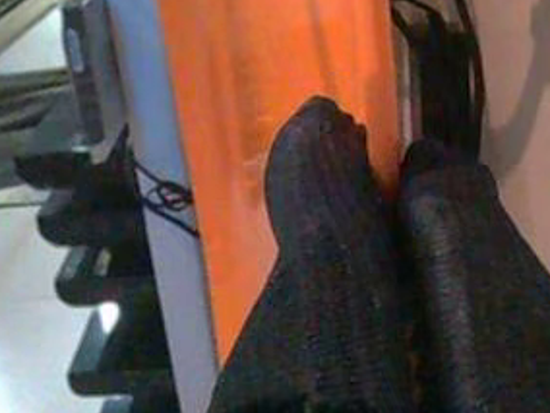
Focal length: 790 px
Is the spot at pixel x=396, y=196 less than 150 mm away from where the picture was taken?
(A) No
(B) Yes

B

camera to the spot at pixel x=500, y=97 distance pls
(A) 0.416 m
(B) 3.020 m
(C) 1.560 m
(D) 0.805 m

A

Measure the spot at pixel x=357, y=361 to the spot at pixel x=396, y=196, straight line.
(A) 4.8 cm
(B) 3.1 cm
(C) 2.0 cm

B

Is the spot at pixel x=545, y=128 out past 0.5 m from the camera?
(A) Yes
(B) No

B

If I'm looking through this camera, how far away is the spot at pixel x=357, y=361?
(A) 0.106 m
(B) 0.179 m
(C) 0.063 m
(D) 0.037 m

C

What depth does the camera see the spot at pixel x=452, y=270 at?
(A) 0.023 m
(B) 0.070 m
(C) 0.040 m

B

